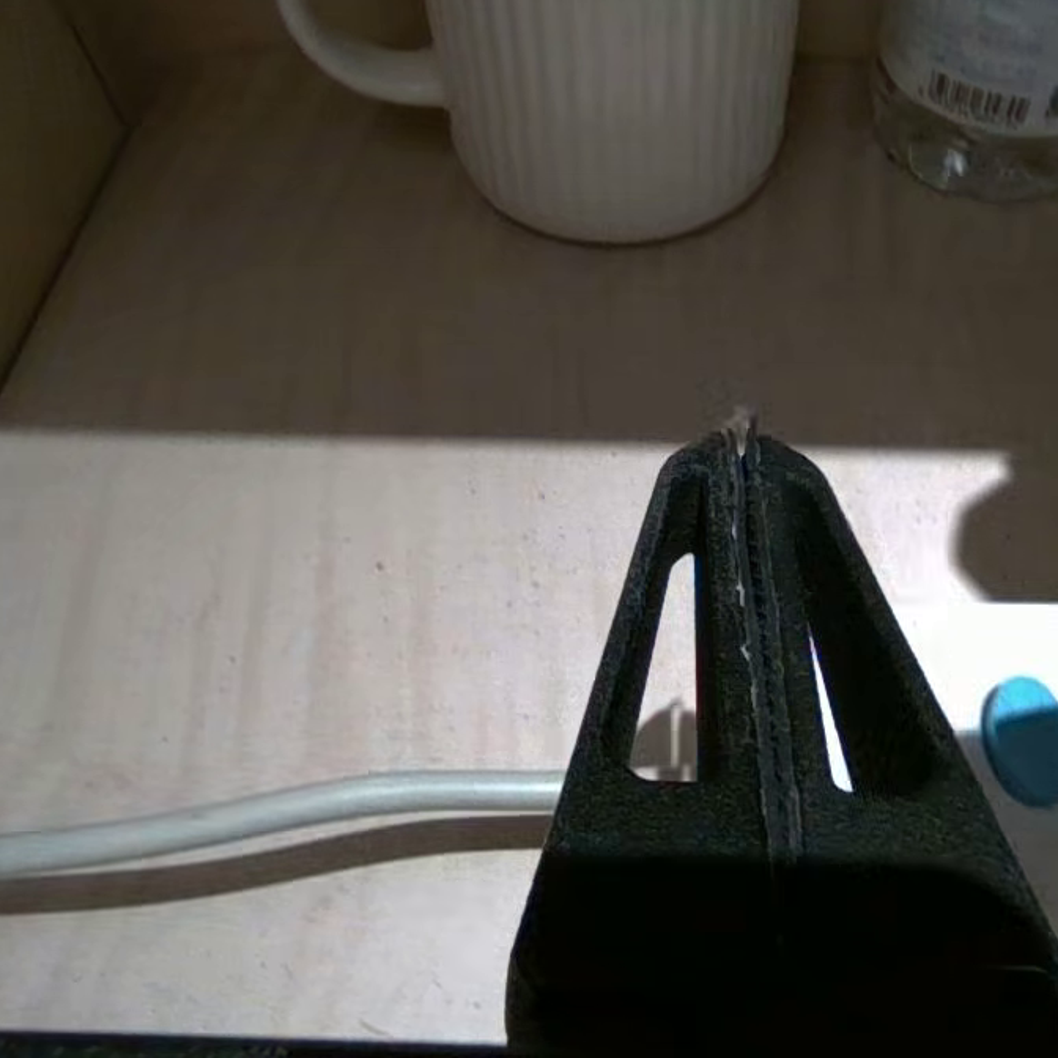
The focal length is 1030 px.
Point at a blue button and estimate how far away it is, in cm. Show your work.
Pixel: (1027, 732)
Endpoints: (1018, 677), (1036, 806)
Size in the image = √((1036 - 1018)² + (806 - 677)²) = 130 px
Actual size ≈ 2.5 cm
Depth = focal length × actual size / size in the image = 1030 × 2.5 / 130 = 19.8 cm
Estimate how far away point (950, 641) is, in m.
0.207
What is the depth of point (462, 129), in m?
0.263
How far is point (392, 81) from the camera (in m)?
0.268
